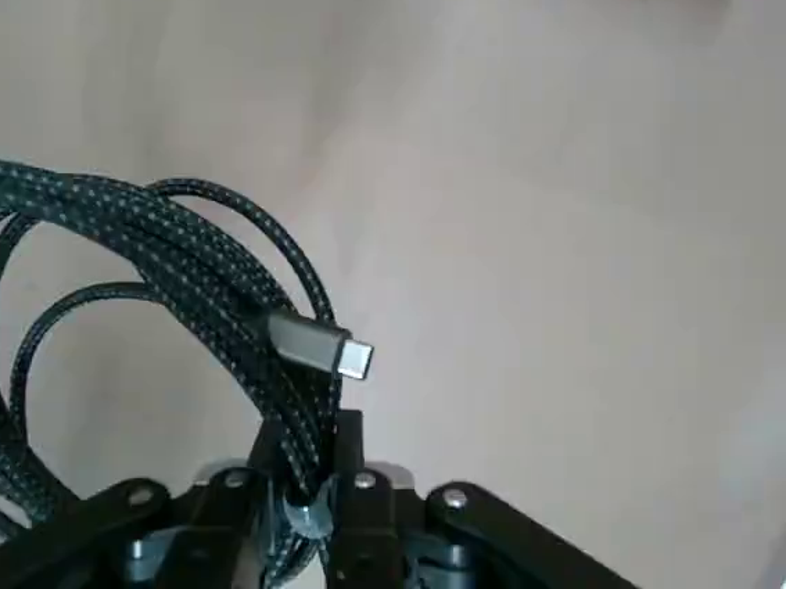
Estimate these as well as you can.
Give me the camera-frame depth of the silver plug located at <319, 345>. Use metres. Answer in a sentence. The silver plug located at <319, 345> appears at a camera distance of 0.122 metres.
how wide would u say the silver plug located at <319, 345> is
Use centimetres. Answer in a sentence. The estimated width of the silver plug located at <319, 345> is 1.0 centimetres.
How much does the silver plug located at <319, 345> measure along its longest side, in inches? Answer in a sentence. From one end to the other, the silver plug located at <319, 345> is roughly 1.0 inches.
